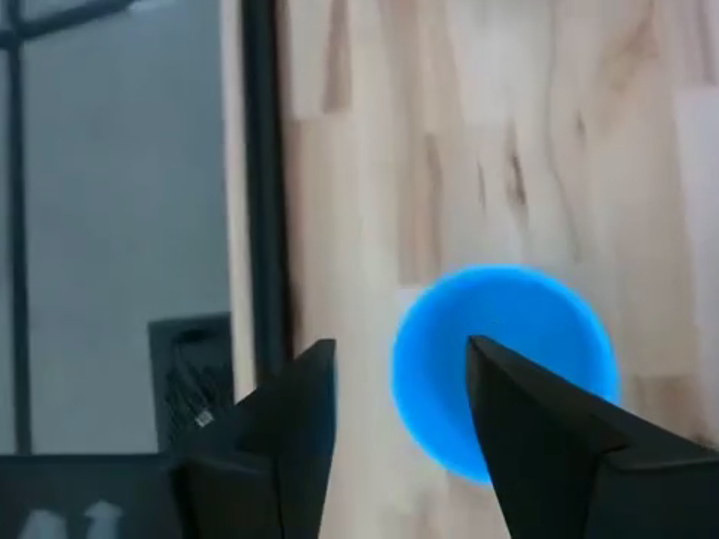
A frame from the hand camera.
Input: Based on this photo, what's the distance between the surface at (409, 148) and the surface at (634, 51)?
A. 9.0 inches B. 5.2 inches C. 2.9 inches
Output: B. 5.2 inches
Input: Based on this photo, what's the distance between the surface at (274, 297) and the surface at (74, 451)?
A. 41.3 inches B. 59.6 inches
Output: B. 59.6 inches
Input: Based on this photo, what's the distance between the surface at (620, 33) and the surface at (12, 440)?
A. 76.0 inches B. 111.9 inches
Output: A. 76.0 inches
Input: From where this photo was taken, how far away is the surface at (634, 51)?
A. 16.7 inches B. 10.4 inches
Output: B. 10.4 inches
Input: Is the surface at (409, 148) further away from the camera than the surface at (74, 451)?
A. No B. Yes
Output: A. No
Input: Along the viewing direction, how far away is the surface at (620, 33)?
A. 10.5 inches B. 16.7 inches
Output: A. 10.5 inches
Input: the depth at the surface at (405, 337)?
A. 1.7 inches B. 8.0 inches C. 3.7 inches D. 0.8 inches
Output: B. 8.0 inches
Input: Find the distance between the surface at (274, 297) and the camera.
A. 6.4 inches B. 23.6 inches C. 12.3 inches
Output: C. 12.3 inches
